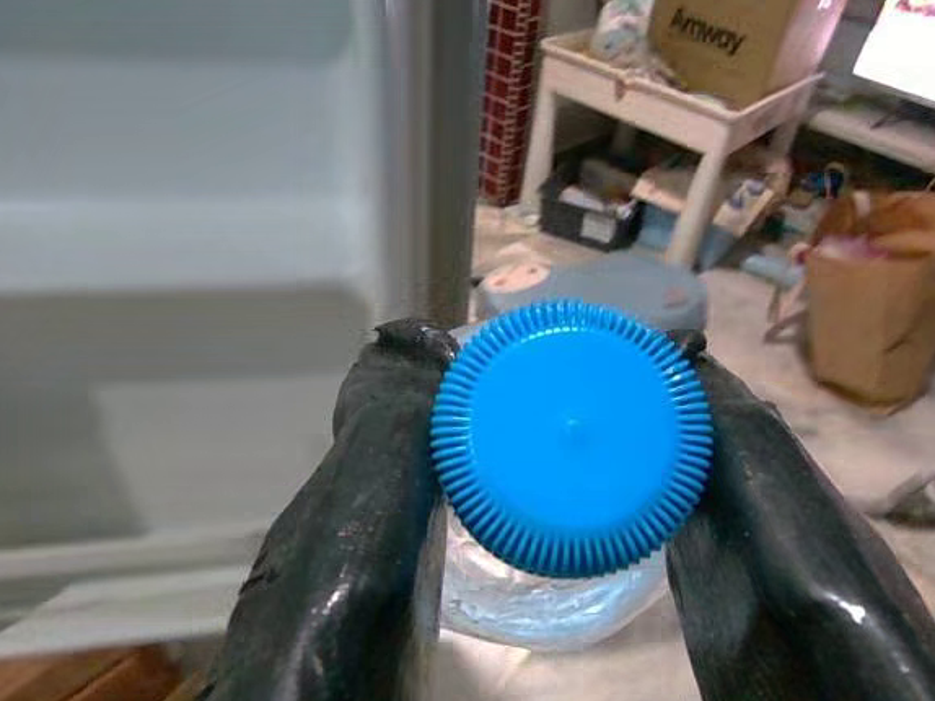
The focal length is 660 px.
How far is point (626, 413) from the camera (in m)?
0.072
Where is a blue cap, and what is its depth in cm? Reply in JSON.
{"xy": [572, 421], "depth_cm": 7.1}
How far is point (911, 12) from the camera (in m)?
1.463
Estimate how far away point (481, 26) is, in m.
0.327
